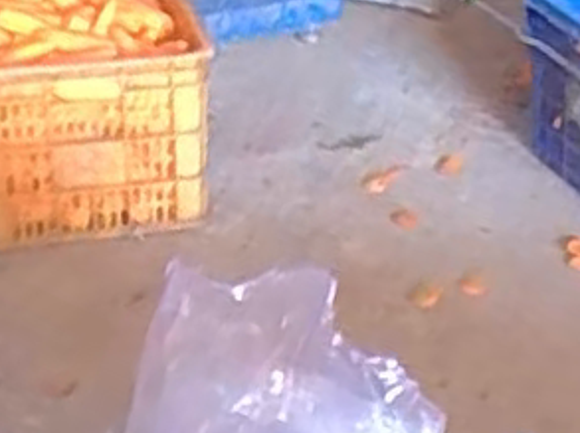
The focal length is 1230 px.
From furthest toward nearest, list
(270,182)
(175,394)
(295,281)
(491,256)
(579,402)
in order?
(270,182), (491,256), (579,402), (175,394), (295,281)

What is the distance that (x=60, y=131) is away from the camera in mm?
1654

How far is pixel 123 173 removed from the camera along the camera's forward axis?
67.08 inches

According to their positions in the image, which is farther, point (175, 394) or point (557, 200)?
point (557, 200)

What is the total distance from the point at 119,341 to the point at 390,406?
816mm

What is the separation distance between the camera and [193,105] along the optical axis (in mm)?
1684

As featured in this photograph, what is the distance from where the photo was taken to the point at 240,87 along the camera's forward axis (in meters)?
2.110

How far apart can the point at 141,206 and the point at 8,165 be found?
0.188 metres

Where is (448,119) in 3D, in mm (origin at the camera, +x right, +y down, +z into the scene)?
(265, -162, 2045)

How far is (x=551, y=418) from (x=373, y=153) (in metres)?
0.698

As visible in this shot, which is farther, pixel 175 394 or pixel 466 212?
pixel 466 212

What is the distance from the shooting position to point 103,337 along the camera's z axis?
164.3 centimetres

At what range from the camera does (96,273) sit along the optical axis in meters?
1.702

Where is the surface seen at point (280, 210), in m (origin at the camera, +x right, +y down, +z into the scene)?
(-0.014, -0.009, 1.775)

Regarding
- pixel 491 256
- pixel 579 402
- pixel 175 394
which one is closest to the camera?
pixel 175 394

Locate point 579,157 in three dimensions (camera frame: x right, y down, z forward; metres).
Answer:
(0.415, -0.085, 1.752)

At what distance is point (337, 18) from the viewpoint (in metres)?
2.367

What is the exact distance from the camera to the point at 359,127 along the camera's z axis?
201.5 cm

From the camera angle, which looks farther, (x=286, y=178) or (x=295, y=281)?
(x=286, y=178)

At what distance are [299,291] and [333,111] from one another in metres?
1.198

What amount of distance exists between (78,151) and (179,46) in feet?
0.663

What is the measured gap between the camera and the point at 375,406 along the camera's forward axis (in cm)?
88.5

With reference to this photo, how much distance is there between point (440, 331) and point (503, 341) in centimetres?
7.8
